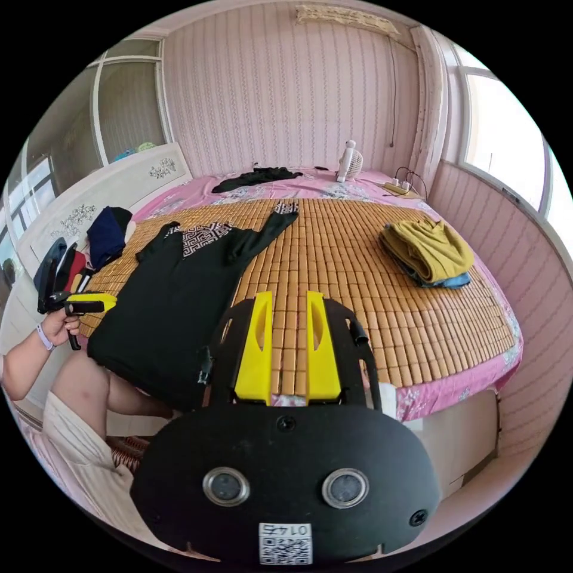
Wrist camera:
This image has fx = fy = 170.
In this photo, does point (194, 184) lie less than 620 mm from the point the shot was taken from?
No
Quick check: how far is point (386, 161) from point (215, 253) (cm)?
227.3
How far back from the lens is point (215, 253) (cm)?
55.2
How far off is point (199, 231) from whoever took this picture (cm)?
65.3
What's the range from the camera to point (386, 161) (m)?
1.458
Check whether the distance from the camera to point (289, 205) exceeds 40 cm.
Yes
